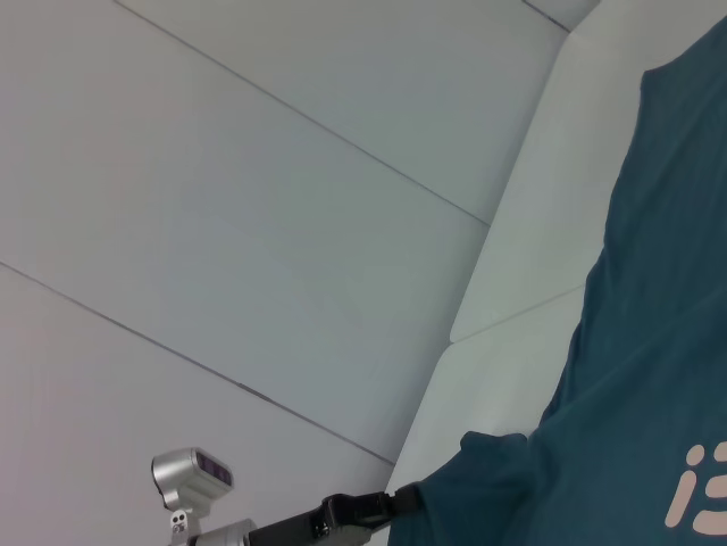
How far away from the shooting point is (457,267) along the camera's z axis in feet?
3.497

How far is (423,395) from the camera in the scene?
3.285 ft

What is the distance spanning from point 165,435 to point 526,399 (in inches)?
18.59

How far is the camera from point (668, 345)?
485mm

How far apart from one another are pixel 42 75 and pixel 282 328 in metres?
0.461

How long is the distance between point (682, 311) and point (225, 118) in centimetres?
70.3

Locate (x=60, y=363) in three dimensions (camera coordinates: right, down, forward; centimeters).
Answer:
(-38.4, 10.8, 86.1)

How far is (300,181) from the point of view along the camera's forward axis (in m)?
1.011

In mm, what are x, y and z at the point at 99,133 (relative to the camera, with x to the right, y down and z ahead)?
(-363, -192, 931)

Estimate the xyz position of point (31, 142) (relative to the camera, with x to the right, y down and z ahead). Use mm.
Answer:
(-439, -174, 901)

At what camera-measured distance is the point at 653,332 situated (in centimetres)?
51.9

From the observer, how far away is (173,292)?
3.023ft

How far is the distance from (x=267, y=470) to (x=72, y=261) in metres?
0.370

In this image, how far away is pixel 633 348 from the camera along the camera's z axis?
53.5 centimetres

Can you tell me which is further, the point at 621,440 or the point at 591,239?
the point at 591,239

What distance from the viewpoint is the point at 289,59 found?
1.043 meters

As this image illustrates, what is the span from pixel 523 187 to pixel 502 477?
55.2cm

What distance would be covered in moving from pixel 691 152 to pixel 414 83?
1.910 ft

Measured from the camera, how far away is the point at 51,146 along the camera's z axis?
90.8 centimetres

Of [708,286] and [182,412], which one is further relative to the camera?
[182,412]

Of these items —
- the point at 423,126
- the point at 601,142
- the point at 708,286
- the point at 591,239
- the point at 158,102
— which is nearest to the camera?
the point at 708,286

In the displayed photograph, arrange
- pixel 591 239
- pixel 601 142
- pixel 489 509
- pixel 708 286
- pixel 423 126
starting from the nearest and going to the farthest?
pixel 708 286, pixel 489 509, pixel 591 239, pixel 601 142, pixel 423 126
